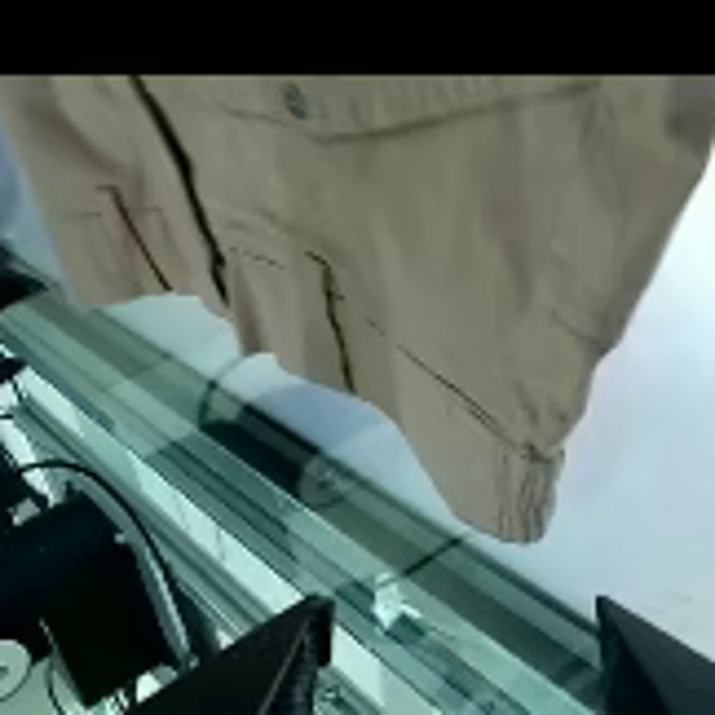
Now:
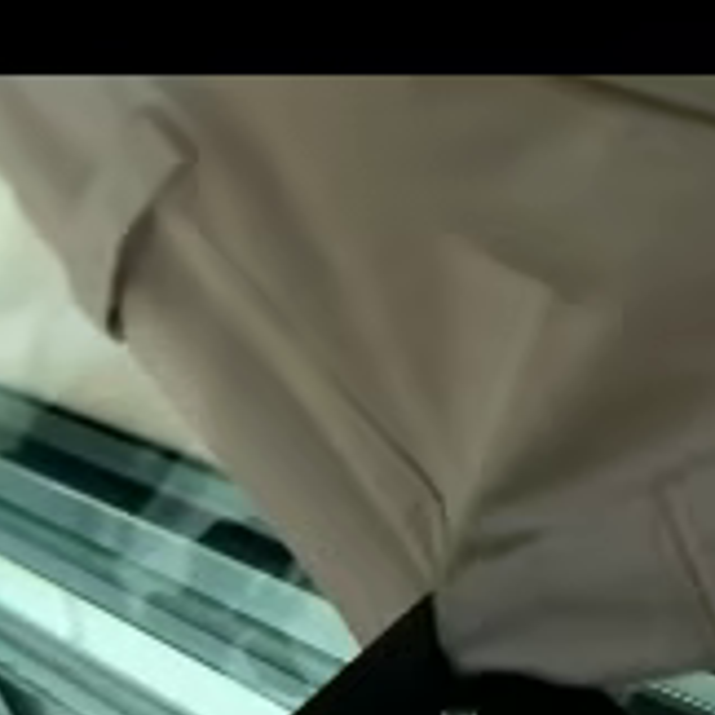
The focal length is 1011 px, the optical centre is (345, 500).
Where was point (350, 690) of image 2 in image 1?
on the gripper
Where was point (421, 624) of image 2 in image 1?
on the gripper
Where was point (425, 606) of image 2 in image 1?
on the gripper
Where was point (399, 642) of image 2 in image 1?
on the gripper
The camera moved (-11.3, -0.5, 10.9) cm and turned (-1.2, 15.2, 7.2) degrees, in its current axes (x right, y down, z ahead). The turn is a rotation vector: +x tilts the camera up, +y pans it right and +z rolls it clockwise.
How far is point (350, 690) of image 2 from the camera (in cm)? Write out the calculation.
Same point in image 1: it moves with the camera, so can't triangulate
Depth ≈ 12.6 cm
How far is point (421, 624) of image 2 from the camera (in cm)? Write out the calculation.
Same point in image 1: it moves with the camera, so can't triangulate
Depth ≈ 15.1 cm
